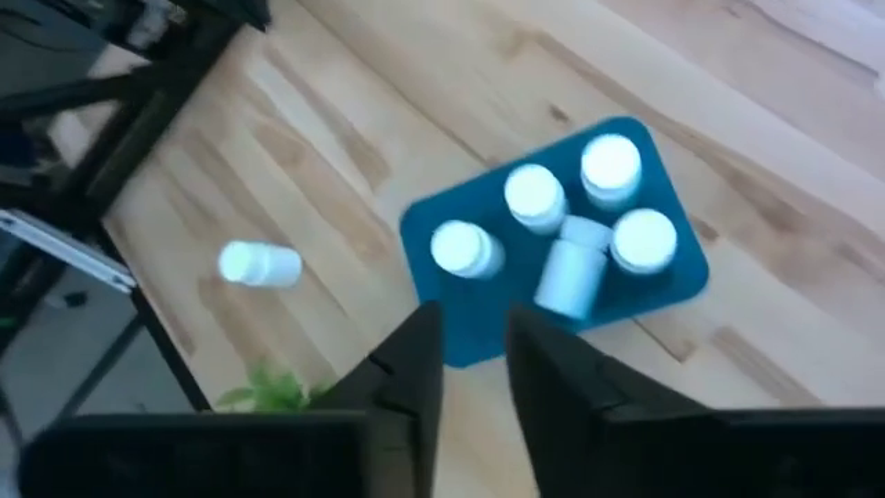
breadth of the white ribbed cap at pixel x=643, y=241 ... 4 centimeters.
